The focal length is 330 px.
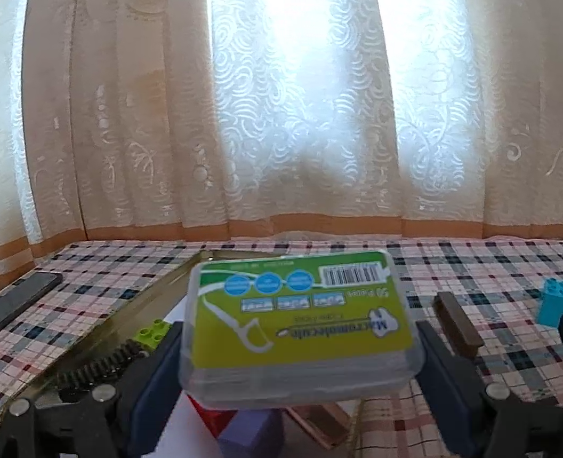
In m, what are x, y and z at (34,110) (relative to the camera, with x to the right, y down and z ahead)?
(-0.477, -0.230, 0.463)

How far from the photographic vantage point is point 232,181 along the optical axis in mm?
501

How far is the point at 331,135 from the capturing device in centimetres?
47.3

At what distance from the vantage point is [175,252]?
504mm

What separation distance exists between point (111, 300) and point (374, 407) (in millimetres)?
321

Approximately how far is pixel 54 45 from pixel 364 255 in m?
0.672

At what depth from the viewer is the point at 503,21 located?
1.145ft

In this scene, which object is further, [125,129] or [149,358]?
[125,129]

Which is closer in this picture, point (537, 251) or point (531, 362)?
point (531, 362)

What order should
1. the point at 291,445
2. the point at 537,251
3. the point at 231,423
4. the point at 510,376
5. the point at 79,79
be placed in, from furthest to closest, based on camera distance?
the point at 79,79
the point at 537,251
the point at 510,376
the point at 291,445
the point at 231,423

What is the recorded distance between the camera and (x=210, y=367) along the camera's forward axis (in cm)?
9.0

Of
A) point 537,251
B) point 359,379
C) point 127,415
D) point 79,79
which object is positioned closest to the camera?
point 127,415

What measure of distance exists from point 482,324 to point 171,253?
44.4cm

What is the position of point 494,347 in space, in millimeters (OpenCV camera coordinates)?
(191, 106, 233)

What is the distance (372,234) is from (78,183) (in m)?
0.549

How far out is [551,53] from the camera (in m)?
0.336

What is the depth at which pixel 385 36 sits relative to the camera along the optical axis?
39.9 centimetres

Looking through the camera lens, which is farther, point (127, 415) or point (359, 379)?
point (359, 379)

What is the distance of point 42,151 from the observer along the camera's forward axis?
495mm

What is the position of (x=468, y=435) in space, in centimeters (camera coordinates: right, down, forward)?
(4.5, 5.0, 5.8)

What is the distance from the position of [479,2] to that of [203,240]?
61.2 centimetres

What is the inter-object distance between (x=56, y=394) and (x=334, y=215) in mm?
449

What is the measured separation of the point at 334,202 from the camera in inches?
20.04
